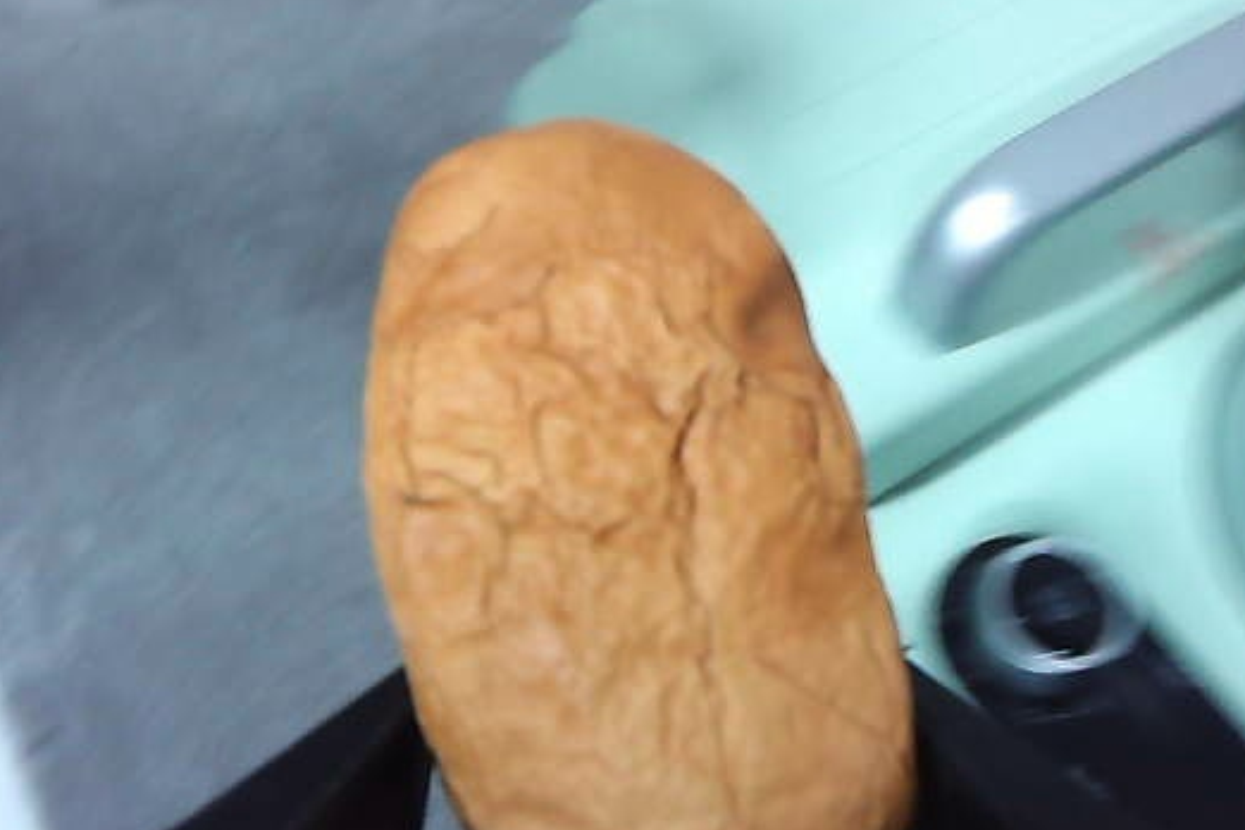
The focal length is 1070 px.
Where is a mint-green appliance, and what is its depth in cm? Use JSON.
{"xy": [1062, 153], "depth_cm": 24.2}
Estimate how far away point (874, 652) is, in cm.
10.0
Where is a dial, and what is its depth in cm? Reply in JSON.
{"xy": [1043, 614], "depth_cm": 24.5}
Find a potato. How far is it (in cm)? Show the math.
Location: (633, 559)
Endpoints: (393, 614), (864, 513)
Size in pixels = sqrt((864 - 393)^2 + (614 - 513)^2) = 482 px
Physical size ≈ 4.6 cm
Depth = focal length * physical size / size in pixels = 1070 * 4.6 / 482 = 10.2 cm
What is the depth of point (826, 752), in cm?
9.4
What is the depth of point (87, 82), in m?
0.467
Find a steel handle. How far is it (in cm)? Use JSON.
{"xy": [1112, 163], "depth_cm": 24.2}
